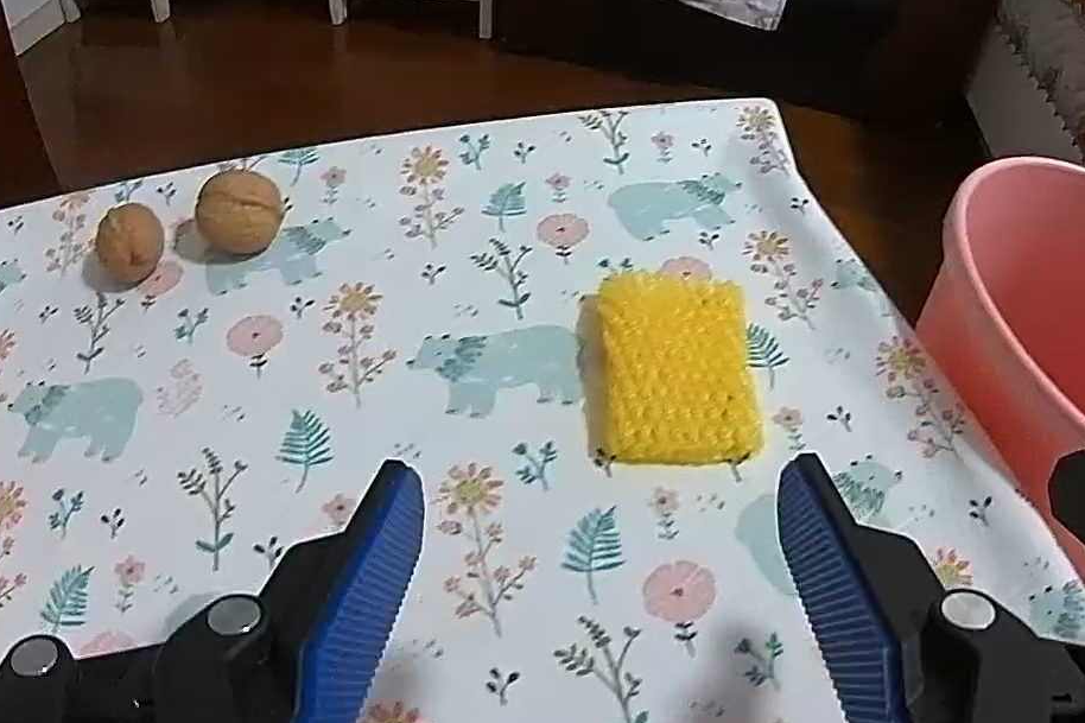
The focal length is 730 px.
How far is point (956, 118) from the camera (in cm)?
132.3
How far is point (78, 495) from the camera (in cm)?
20.3
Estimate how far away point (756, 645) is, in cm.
20.1
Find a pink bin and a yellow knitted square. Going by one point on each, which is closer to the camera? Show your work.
Pink bin: pixel (1084, 321), depth ≈ 39.0 cm
Yellow knitted square: pixel (681, 401), depth ≈ 25.1 cm
Comparison: 25.1 < 39.0
Closer to the camera: yellow knitted square
